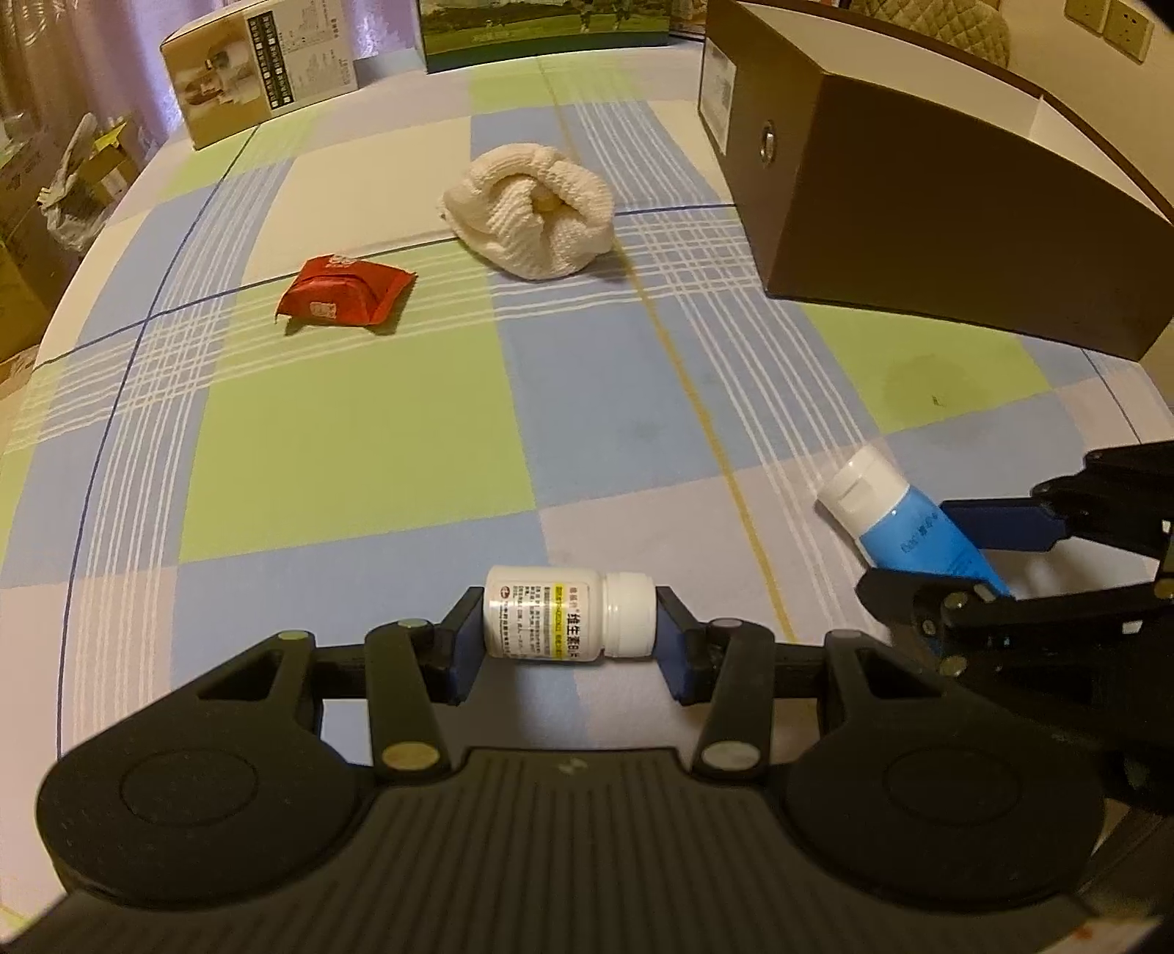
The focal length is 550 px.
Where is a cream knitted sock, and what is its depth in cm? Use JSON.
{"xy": [523, 207], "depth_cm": 22.4}
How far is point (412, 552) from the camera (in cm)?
18.4
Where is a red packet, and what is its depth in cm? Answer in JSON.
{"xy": [336, 289], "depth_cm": 23.3}
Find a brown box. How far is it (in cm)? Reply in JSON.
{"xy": [894, 170], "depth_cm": 17.9}
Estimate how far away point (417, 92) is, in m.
0.407
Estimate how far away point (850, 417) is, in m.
0.212
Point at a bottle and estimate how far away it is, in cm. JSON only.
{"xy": [564, 614], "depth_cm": 14.0}
